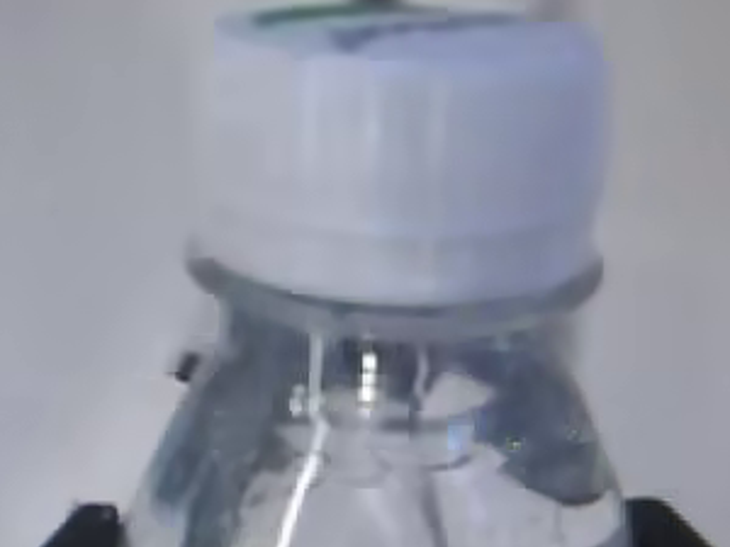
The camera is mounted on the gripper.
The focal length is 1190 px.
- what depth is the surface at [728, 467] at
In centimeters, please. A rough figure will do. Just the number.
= 32
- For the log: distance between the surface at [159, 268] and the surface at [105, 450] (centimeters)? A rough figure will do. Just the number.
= 6
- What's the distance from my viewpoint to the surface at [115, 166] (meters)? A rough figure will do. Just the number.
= 0.39
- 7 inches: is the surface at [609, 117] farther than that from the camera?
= yes
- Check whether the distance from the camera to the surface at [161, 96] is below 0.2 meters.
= no
